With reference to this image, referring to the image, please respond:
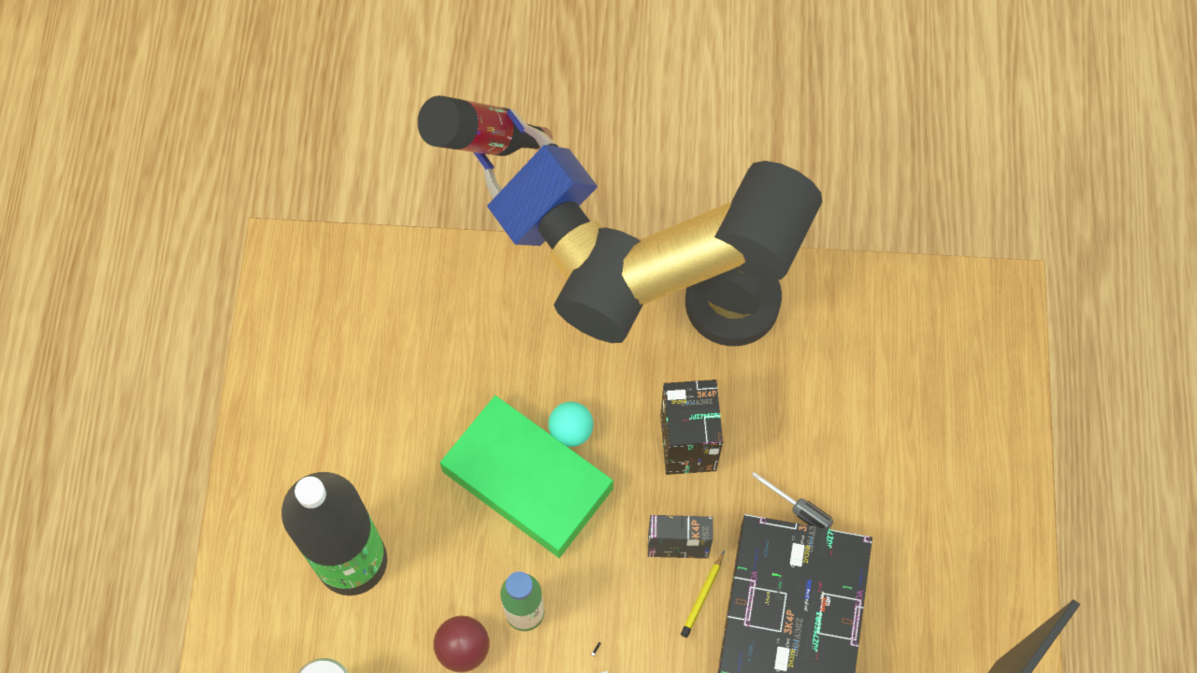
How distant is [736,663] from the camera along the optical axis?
1.898 meters

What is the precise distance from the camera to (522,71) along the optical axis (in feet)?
9.910

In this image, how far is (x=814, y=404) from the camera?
2076 millimetres

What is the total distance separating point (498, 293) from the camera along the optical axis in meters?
2.134

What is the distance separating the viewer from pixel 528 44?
304.2 centimetres

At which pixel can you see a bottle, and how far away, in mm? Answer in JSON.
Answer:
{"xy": [522, 601], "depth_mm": 1856}

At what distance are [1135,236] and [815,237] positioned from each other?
0.569 m

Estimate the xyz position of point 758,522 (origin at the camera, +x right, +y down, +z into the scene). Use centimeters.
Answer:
(19.3, 22.4, 195.9)

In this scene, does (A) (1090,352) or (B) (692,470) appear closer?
(B) (692,470)

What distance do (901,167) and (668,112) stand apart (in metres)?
0.437

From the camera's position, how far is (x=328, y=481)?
176.2 centimetres

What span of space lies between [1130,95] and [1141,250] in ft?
1.025

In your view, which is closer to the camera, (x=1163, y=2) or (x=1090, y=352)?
(x=1090, y=352)

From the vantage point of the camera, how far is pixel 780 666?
6.220 ft

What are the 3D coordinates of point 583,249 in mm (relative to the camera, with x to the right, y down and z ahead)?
(-18, -102, 1904)

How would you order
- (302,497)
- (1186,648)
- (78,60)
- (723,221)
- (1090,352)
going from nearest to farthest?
(302,497)
(723,221)
(1186,648)
(1090,352)
(78,60)

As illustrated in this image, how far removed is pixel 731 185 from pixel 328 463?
3.746ft

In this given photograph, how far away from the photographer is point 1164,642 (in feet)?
8.627
